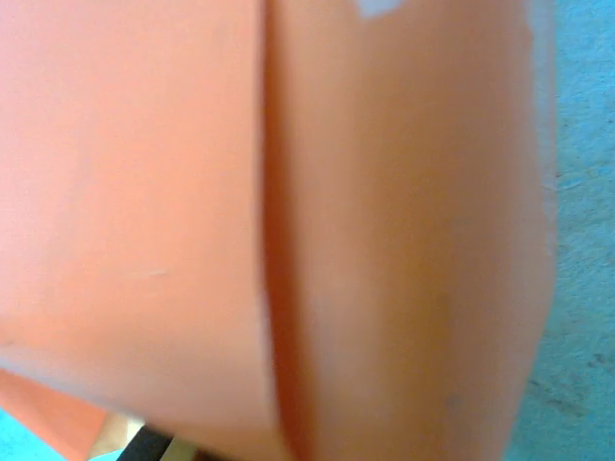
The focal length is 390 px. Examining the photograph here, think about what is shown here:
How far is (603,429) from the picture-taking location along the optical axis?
0.079 m

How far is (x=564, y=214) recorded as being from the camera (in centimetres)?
8.1

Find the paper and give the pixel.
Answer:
[287,194]

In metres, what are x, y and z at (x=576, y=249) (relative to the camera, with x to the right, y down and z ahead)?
(0.055, 0.004, 0.080)

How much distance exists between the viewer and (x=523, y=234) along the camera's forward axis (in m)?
0.086

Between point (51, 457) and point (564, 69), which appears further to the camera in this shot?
point (51, 457)

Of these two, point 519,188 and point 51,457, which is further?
point 51,457

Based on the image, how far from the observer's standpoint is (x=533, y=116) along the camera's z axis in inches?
3.40

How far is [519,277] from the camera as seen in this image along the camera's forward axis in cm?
8.6

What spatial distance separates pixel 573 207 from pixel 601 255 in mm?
11

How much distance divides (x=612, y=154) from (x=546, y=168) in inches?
0.45

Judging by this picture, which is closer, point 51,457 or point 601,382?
point 601,382

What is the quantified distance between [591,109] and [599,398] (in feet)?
0.191

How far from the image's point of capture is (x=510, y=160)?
0.285ft

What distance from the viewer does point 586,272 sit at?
0.079m

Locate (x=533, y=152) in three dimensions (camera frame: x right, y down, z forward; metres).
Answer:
(0.050, -0.017, 0.086)

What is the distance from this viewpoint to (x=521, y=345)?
0.289 feet
